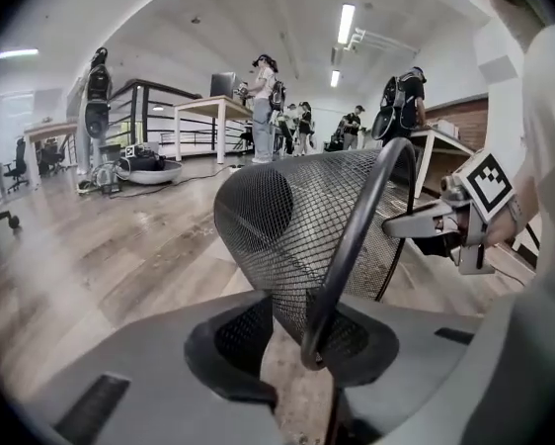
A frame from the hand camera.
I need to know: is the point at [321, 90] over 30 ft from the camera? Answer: No.
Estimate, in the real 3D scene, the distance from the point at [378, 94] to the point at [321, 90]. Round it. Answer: 7 ft.
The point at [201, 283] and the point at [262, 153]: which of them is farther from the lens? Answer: The point at [262, 153].
